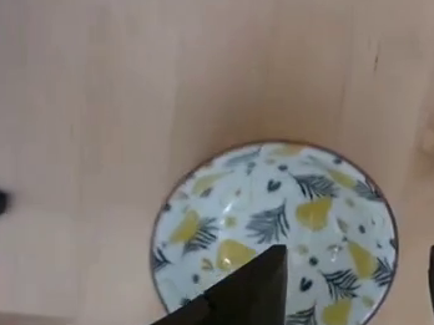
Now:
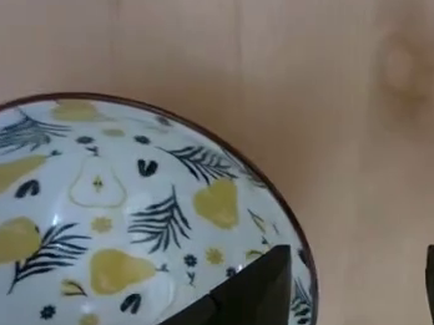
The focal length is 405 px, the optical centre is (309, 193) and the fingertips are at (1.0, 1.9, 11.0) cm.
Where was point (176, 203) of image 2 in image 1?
[283, 211]
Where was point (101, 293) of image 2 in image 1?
[222, 269]
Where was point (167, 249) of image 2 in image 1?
[269, 242]
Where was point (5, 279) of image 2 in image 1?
[180, 251]
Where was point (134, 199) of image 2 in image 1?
[255, 206]
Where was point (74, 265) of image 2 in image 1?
[208, 248]
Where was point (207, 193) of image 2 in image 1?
[308, 206]
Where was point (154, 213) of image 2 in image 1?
[266, 217]
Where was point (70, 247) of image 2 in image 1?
[209, 235]
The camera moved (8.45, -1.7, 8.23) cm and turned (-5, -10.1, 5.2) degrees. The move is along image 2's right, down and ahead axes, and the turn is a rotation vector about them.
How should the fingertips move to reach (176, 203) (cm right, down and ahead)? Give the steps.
Same point in image 1: (283, 211)
Lens distortion: small
With the camera's turn undone = (283, 211) rotated by (5, 10.1, -5.2) degrees = (355, 175)
Shift in x = 355 - 176 = 179 px
Pixels from centre = 355 - 309 = 46 px
Depth = (focal length · move right - pixels from centre · move ahead) / shift = (405 · 8.45 - 46 · 8.23) / 179 = (3422.25 - 378.58) / 179 = 3043.67 / 179 = 17.0 cm
Right of the camera = (x - centre x) · depth / focal length = (176 - 309) · 17.0 / 405 = -5.6 cm
Down from the camera = (y - centre y) · depth / focal length = (203 - 193) · 17.0 / 405 = 0.4 cm
From the fingertips = (right, down, depth) - fingertips = (-5.6, 0.4, 17.0) - (1.0, 1.9, 11.0) = (-6.6, -1.5, 6.0) cm
Between the fingers? no
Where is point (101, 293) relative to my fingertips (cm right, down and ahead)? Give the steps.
Same point in image 1: (222, 269)
Lens distortion: small
With the camera's turn undone = (222, 269) rotated by (5, 10.1, -5.2) degrees = (301, 236)
Shift in x = 301 - 101 = 200 px
Pixels from centre = 301 - 309 = -8 px
Depth = (focal length · move right - pixels from centre · move ahead) / shift = (405 · 8.45 - (-8) · 8.23) / 200 = (3422.25 - (-65.84)) / 200 = 3488.09 / 200 = 17.4 cm
Right of the camera = (x - centre x) · depth / focal length = (101 - 309) · 17.4 / 405 = -8.9 cm
Down from the camera = (y - centre y) · depth / focal length = (293 - 193) · 17.4 / 405 = 4.3 cm
From the fingertips = (right, down, depth) - fingertips = (-8.9, 4.3, 17.4) - (1.0, 1.9, 11.0) = (-9.9, 2.4, 6.4) cm
Between the fingers? no
